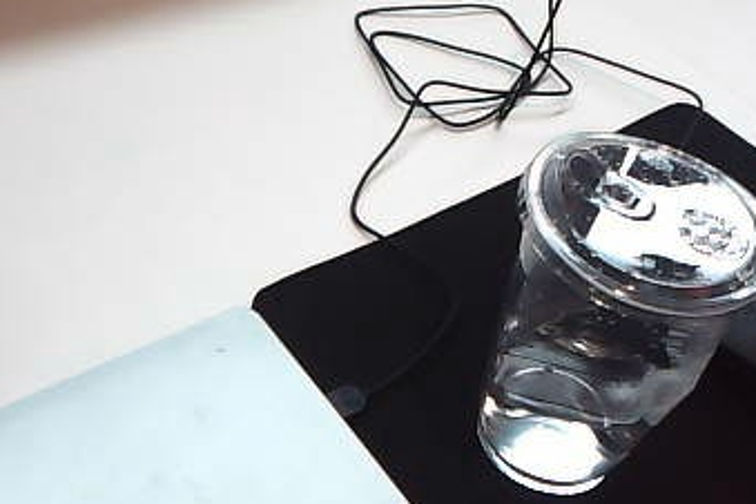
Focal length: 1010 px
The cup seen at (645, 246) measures 7.9 cm across.
